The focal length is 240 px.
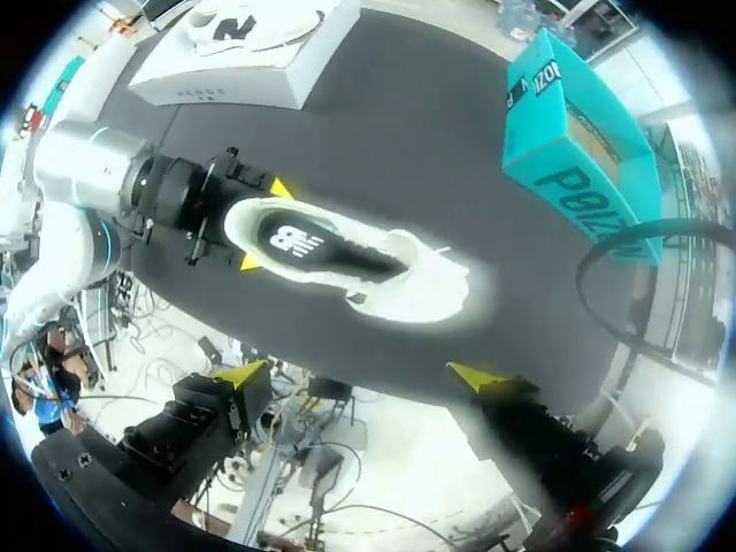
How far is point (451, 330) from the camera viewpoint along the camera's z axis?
0.339 m

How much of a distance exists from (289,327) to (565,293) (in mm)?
495

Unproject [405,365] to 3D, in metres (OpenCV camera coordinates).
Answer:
(0.067, 0.132, 0.344)

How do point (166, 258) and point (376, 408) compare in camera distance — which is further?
point (376, 408)

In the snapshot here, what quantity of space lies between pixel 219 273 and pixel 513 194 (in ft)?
1.561

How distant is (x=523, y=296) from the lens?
338 mm

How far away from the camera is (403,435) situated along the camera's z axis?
118.0 cm

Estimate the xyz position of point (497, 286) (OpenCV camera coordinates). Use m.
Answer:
(0.212, 0.015, 0.334)

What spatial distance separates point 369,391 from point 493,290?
2.939ft

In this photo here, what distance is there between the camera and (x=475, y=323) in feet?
1.115

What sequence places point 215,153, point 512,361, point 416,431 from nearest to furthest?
point 215,153
point 512,361
point 416,431

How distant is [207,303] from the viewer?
32.6cm

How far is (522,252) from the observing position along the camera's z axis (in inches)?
12.97

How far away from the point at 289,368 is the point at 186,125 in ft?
3.257

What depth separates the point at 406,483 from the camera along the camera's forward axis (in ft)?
4.156

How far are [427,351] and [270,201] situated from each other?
291 millimetres

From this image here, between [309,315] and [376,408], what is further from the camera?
[376,408]

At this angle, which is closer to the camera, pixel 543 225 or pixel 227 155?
pixel 227 155

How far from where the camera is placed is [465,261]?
1.077 ft

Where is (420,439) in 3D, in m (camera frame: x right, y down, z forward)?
(0.361, 0.978, 1.195)

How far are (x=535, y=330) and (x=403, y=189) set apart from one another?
336mm

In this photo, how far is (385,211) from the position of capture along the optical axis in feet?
1.040

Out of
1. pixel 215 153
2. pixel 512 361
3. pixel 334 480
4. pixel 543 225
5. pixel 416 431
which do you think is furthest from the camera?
pixel 416 431
